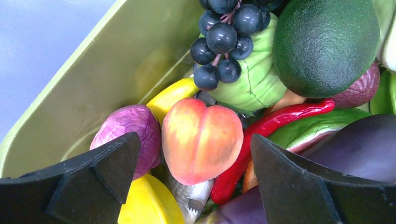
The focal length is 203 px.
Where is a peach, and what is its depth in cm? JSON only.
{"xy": [201, 139], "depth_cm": 15.5}
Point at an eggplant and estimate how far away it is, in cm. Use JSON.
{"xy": [359, 145], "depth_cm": 13.5}
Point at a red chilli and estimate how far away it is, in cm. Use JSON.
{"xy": [276, 119], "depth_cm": 18.3}
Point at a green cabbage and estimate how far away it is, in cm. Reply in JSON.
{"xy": [257, 79], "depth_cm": 15.9}
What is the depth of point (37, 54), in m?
0.209
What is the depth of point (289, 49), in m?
0.121
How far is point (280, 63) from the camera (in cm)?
13.0
